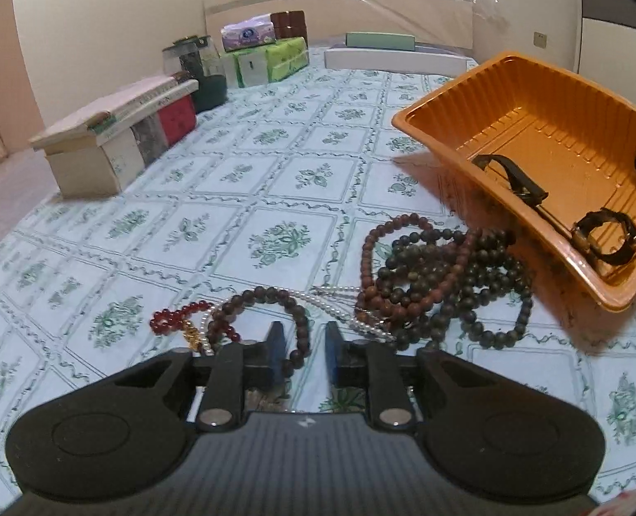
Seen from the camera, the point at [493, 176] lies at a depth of 25.4 centimetres.
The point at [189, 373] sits 8.4 centimetres from the camera.
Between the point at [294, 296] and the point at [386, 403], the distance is 12.6 centimetres.
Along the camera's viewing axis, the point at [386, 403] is 6.6 centimetres out.
